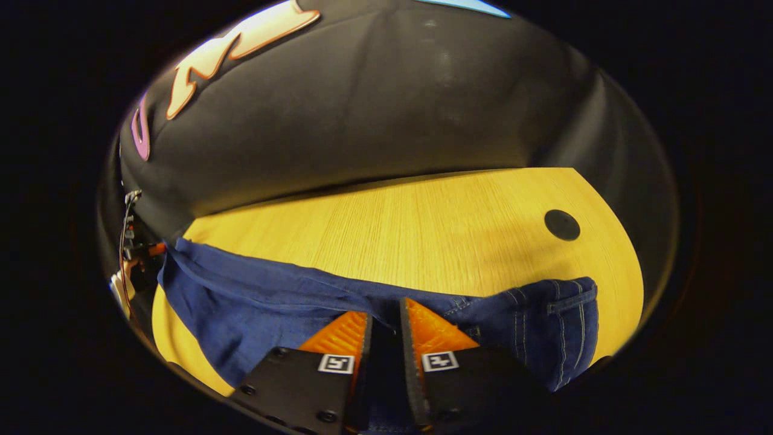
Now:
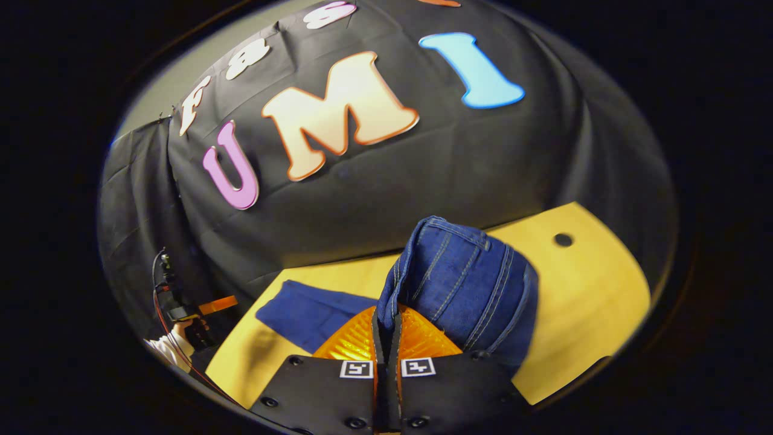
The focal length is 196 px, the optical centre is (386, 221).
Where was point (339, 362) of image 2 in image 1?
on the gripper
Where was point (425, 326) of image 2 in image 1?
on the gripper
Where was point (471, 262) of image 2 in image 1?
moved
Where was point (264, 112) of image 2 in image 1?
out of view
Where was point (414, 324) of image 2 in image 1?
on the gripper
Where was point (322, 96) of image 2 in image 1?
out of view
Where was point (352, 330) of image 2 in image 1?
on the gripper
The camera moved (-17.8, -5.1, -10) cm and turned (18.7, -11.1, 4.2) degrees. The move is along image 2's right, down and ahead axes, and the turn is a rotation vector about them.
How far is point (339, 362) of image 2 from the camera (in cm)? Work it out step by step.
In image 1: it moves with the camera, so can't triangulate
Depth by eye ≈ 6.0 cm
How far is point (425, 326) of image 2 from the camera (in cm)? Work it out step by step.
In image 1: it moves with the camera, so can't triangulate
Depth by eye ≈ 10.0 cm
